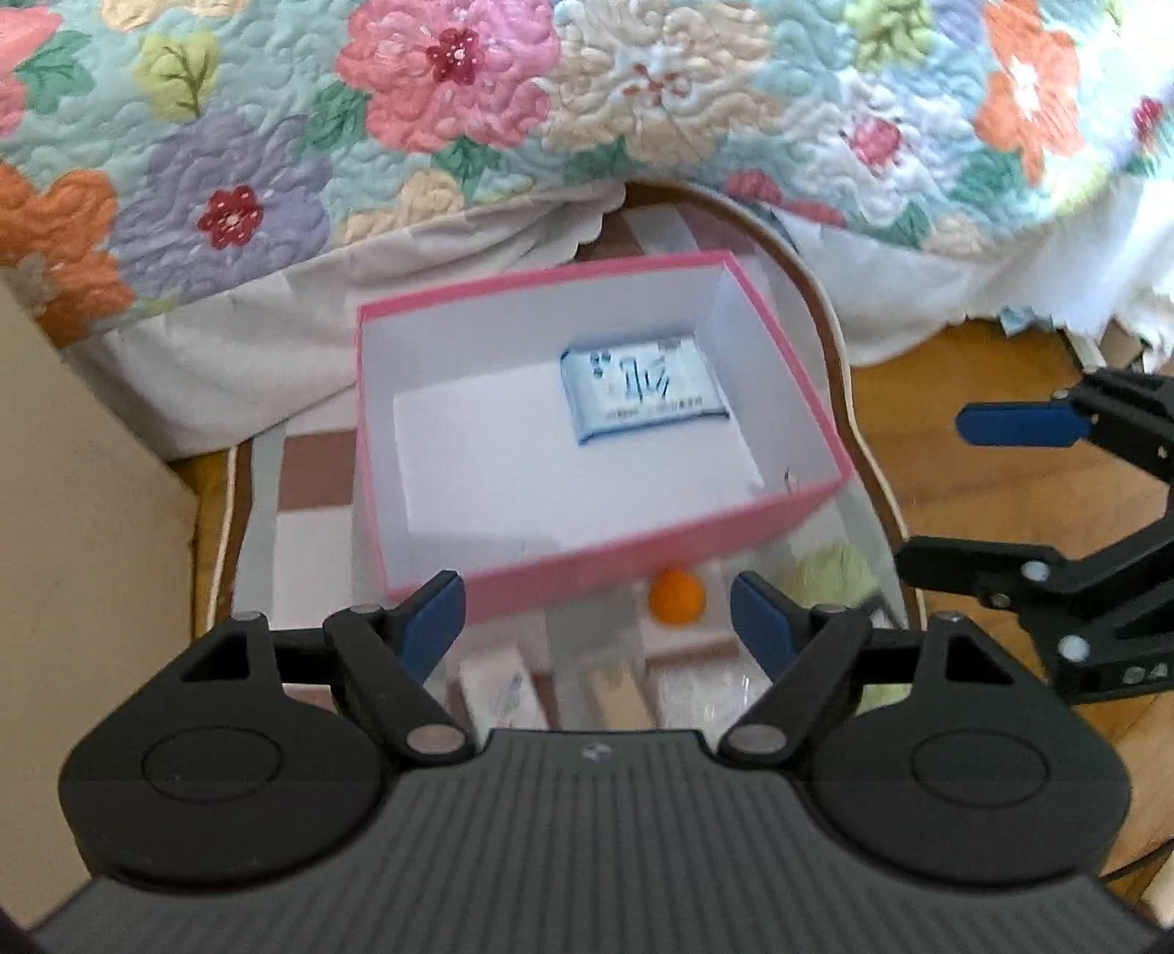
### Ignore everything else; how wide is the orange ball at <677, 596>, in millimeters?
about 38 millimeters

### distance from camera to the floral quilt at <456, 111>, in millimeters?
about 318 millimeters

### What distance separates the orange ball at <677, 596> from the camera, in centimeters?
about 33.3 centimeters

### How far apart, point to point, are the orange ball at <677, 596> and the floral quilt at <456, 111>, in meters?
about 0.359 meters

